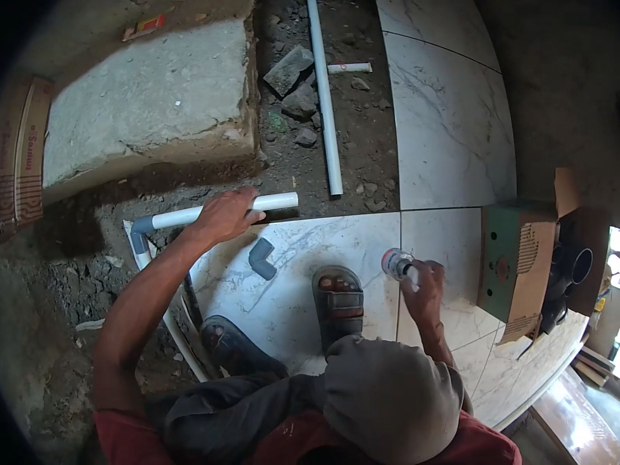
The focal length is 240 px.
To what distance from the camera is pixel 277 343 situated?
555 millimetres

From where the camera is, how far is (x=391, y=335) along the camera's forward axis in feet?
1.952

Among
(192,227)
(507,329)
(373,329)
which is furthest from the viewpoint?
(373,329)

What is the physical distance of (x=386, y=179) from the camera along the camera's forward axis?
54.3cm

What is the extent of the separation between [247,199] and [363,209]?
287 millimetres

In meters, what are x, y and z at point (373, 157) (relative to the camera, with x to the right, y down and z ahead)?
(0.146, -0.178, 0.530)

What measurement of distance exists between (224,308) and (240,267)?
116mm

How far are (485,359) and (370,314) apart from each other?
0.756m

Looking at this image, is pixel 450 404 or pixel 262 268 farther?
pixel 262 268

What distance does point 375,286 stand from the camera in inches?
22.16

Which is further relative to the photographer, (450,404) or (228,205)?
(228,205)

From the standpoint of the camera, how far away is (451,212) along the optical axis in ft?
1.848

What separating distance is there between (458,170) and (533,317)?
449 millimetres

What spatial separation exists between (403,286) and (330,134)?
35.4 cm

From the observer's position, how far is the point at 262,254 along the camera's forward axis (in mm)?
485

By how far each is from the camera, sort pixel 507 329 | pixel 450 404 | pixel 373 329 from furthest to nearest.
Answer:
pixel 373 329 > pixel 507 329 > pixel 450 404

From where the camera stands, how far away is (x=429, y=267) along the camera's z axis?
15.94 inches

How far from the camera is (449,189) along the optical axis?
54.5 cm

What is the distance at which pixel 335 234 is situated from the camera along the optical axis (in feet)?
1.720

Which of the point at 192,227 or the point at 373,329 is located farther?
the point at 373,329

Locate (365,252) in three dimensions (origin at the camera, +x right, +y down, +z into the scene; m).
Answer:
(0.128, 0.045, 0.540)

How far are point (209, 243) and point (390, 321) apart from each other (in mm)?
506

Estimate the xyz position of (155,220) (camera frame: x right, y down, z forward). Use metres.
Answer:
(-0.296, -0.025, 0.384)
